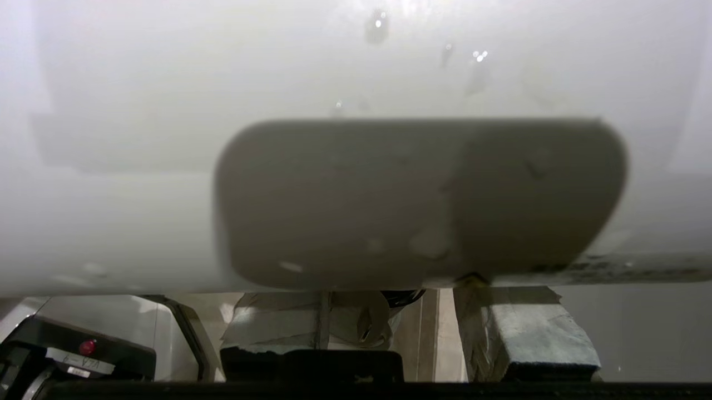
the spot at (115,354) depth (from camera) (mm) = 692
measured depth of the spot at (104,349) (mm) = 688
camera range to the spot at (21,355) (mm) = 631
distance between the spot at (115,354) and the spot at (80,327) (mm) = 84
point-to-point distance the spot at (47,329)–the spot at (21,355) (mm) = 49
the spot at (47,329) depth (mm) = 660
camera depth of the spot at (80,327) (mm) = 687
